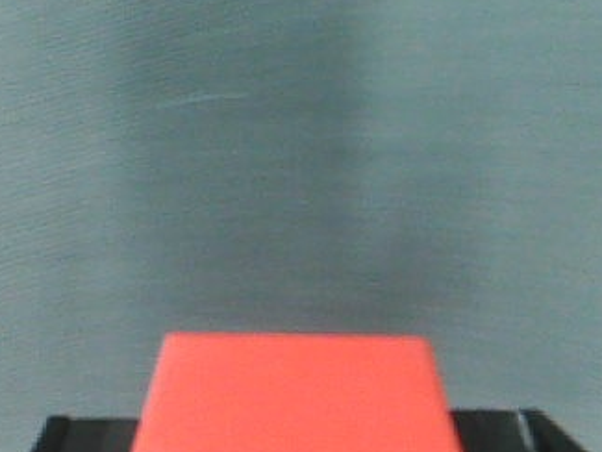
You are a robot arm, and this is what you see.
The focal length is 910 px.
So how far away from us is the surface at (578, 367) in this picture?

Its depth is about 204 mm.

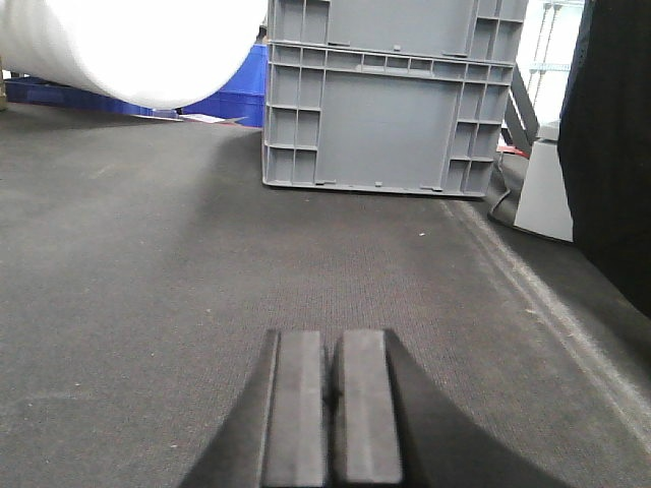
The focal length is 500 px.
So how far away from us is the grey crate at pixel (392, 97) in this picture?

Its depth is about 826 mm.

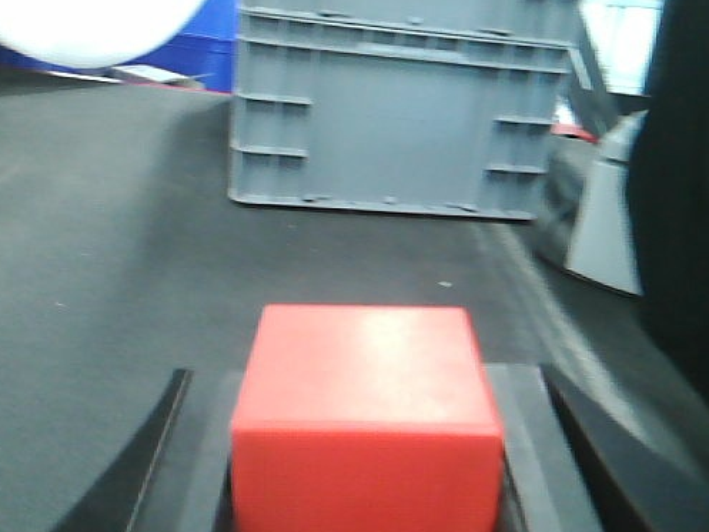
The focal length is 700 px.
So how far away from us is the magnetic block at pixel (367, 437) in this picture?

Its depth is about 87 mm.

